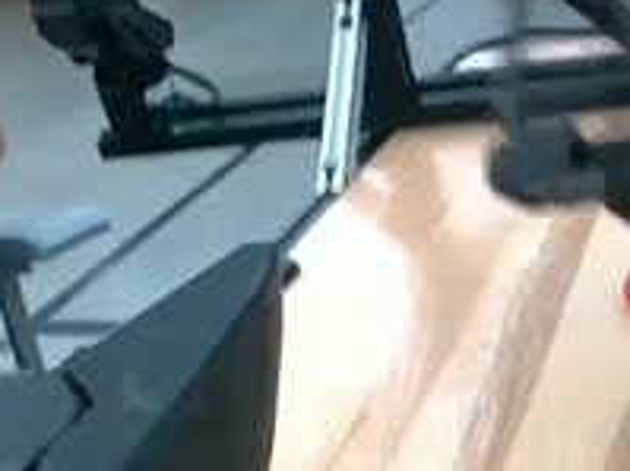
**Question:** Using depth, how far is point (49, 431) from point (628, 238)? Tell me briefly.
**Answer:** The vector from point (49, 431) to point (628, 238) has a length of 486 millimeters.

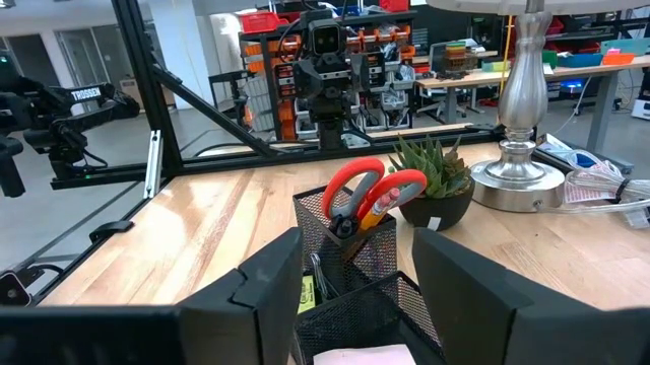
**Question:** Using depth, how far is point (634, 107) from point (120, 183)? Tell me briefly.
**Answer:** The vector from point (634, 107) to point (120, 183) has a length of 4371 millimeters.

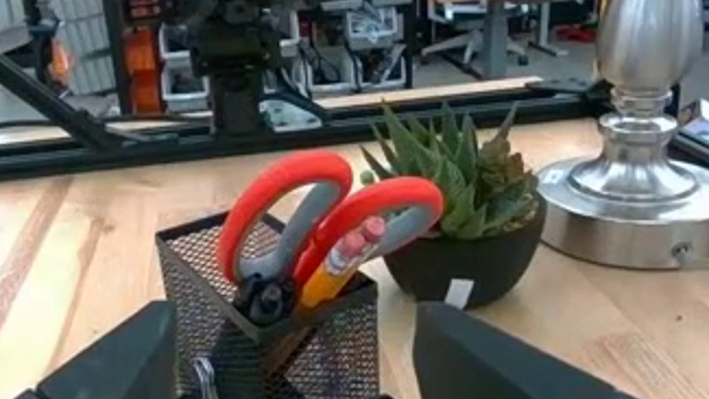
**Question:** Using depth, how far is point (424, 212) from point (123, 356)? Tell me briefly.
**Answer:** The vector from point (424, 212) to point (123, 356) has a length of 170 millimeters.

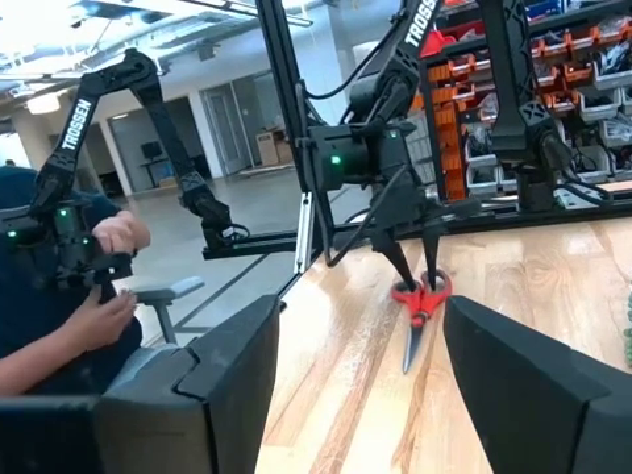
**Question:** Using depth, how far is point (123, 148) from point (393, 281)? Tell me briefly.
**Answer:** The vector from point (123, 148) to point (393, 281) has a length of 4617 millimeters.

